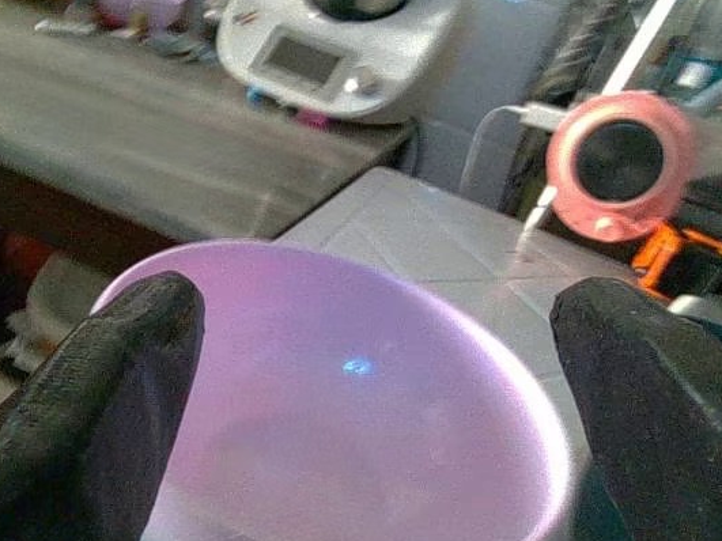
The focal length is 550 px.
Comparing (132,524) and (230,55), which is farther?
(230,55)

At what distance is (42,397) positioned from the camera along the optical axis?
60 millimetres

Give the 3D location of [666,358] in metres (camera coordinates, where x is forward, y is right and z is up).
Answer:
(0.071, 0.039, -0.011)

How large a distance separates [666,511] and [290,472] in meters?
0.140

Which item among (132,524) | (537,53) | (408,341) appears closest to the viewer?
(132,524)

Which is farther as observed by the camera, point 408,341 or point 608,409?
point 408,341

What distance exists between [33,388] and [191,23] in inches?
38.93

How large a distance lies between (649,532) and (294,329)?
5.95 inches

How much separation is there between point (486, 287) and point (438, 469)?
25.2 cm

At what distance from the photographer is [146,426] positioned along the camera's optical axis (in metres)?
0.073

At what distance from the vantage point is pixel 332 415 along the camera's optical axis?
0.211m

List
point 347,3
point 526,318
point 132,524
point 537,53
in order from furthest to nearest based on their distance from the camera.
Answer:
point 537,53, point 347,3, point 526,318, point 132,524

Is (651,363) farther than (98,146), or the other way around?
(98,146)

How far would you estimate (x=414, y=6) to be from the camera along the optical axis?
0.732m

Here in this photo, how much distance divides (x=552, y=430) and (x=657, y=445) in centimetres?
10.2

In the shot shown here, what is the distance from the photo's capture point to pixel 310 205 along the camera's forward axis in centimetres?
44.9

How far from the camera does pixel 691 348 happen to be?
0.072 metres

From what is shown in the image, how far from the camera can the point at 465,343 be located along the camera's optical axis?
209 mm

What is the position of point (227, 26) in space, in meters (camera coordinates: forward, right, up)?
(0.728, -0.180, 0.328)

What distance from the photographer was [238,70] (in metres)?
0.705

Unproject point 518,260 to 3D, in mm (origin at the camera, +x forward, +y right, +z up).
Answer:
(514, 145, 9)

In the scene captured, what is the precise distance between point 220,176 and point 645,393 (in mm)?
405

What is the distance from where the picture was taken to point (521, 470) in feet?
0.552
